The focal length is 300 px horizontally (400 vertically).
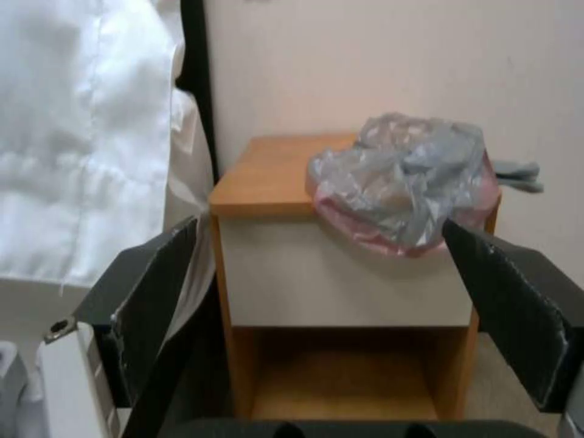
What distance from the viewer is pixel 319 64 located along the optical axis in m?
0.663

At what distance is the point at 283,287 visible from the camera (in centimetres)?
44.6

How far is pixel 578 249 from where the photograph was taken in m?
0.737

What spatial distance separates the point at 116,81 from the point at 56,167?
0.044 m

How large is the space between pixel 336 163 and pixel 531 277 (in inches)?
12.43

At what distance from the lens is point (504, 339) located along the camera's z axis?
0.089 m

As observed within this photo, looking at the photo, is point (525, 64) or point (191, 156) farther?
point (525, 64)

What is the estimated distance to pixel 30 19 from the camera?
0.137 metres

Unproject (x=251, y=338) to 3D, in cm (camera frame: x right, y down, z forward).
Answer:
(-8.2, 18.6, 61.3)

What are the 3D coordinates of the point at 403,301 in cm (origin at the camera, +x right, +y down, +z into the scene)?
(16.6, 9.1, 43.5)

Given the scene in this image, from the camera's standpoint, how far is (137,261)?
0.291ft

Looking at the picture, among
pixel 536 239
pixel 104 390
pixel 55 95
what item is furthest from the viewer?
pixel 536 239

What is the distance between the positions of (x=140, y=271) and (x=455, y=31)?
735 millimetres

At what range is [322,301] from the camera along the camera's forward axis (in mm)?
447

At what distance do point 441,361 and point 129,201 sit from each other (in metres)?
0.574

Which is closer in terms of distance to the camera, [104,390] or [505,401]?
[104,390]

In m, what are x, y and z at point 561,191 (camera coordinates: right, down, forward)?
(0.652, -0.049, 0.699)

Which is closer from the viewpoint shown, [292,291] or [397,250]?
[397,250]

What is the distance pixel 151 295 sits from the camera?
0.286 feet

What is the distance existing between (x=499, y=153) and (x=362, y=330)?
0.454 meters

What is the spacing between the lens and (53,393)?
0.058 metres

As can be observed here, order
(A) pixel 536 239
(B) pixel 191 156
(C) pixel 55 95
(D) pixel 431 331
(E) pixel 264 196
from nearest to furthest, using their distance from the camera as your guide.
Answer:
(C) pixel 55 95 → (E) pixel 264 196 → (B) pixel 191 156 → (D) pixel 431 331 → (A) pixel 536 239

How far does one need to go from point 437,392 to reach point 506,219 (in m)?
0.392
